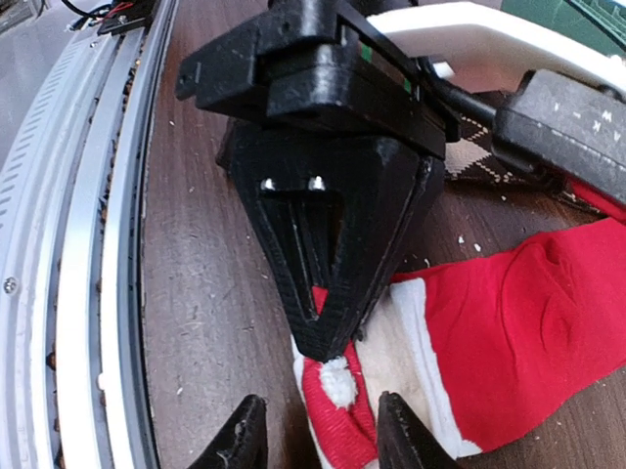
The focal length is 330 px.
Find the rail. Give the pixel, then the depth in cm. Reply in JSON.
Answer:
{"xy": [60, 294], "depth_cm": 13.5}

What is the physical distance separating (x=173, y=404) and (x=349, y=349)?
3.01 inches

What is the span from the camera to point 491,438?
0.325 feet

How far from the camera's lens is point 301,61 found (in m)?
0.064

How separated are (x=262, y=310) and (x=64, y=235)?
127 mm

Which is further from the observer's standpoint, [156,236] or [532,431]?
[156,236]

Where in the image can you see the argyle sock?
[485, 147]

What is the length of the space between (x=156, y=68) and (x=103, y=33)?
0.144 m

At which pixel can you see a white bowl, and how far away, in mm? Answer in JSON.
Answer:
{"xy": [469, 39], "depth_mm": 70}

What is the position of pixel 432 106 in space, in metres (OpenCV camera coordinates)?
(0.039, -0.042, 0.102)

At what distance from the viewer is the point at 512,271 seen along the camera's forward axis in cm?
13.4

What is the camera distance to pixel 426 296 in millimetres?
131

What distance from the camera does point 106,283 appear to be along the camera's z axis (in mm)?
141

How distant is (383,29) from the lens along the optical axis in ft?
0.245

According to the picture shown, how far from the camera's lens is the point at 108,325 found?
13.0 cm

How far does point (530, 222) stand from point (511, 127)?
131 mm

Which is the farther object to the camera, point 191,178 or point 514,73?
point 191,178

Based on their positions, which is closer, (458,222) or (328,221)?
(328,221)

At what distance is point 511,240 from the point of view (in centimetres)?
15.8

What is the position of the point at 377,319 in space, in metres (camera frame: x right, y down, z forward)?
(0.023, 0.034, 0.124)
